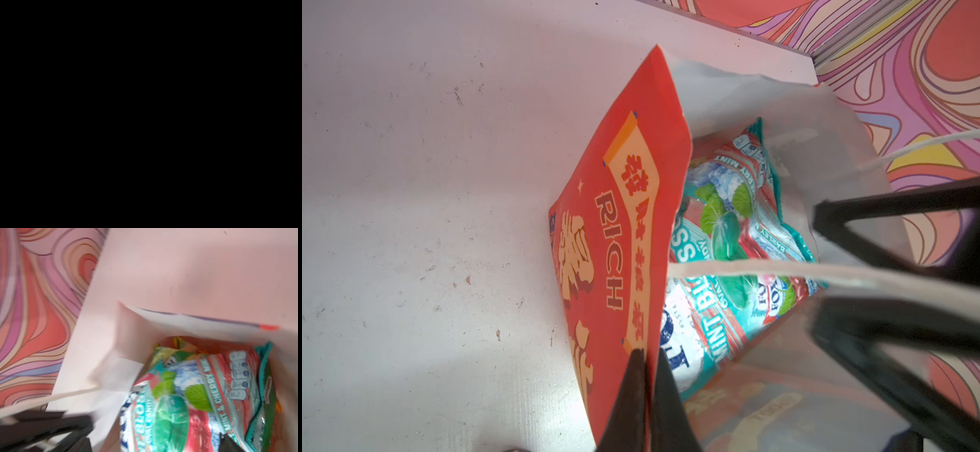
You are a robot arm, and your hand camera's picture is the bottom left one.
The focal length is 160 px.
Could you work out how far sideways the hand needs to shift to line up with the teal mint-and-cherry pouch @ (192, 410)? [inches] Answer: Right: 1.3 in
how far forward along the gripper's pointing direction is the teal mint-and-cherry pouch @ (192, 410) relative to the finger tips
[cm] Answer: Approximately 3.4 cm
